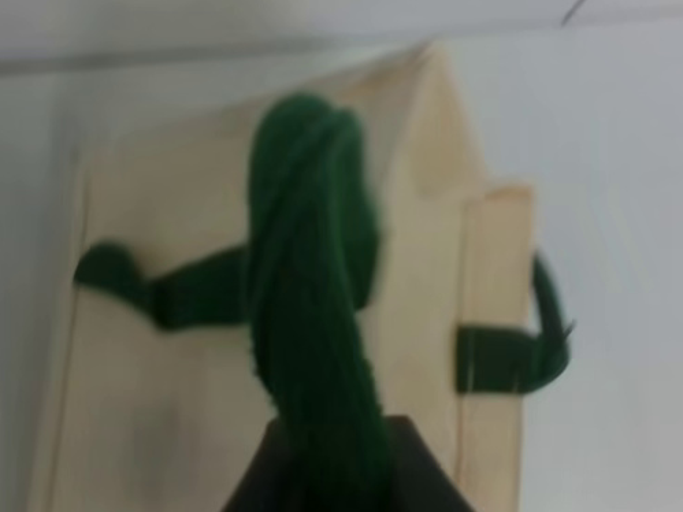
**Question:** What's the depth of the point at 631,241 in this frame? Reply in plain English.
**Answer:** I'd say 21.2 inches.

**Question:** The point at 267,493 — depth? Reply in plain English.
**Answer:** I'd estimate 3.8 inches.

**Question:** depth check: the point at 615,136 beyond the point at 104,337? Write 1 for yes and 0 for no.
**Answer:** 1

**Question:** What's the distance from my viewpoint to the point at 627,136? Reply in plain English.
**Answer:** 22.0 inches.

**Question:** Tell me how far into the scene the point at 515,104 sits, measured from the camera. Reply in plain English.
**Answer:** 21.3 inches from the camera.

